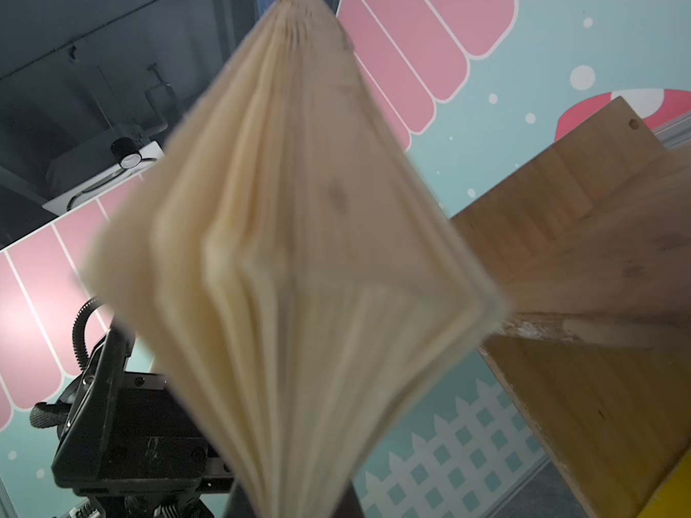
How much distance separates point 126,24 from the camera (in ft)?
7.856

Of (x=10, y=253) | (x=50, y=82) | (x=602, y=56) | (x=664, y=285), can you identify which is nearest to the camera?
(x=664, y=285)

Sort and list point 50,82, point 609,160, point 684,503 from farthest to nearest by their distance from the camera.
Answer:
point 50,82 > point 609,160 > point 684,503

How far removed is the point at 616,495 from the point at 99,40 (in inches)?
133.96

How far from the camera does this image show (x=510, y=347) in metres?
0.248

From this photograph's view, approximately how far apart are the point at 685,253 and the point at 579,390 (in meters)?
0.132

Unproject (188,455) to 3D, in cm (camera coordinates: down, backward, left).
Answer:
(10.0, -17.9, 8.6)

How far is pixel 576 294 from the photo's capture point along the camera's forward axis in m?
0.178

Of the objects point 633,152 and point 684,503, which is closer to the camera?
point 684,503

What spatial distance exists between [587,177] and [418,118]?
0.493 meters

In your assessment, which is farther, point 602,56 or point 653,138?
point 602,56

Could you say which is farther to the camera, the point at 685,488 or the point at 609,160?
the point at 609,160

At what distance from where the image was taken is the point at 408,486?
0.739 metres

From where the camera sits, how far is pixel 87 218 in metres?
0.677

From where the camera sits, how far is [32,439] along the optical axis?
1.932ft

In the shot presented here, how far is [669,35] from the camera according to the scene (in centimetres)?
38.0

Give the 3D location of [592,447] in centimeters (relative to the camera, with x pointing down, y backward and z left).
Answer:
(11.3, -25.2, -15.5)

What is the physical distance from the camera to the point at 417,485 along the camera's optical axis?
0.743m

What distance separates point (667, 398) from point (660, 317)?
7.41 inches

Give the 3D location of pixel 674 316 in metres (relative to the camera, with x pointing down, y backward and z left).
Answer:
(0.016, -0.125, -0.101)

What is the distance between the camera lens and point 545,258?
24.4 cm

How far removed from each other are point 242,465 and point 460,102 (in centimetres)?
66.1

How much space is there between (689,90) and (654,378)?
297 mm
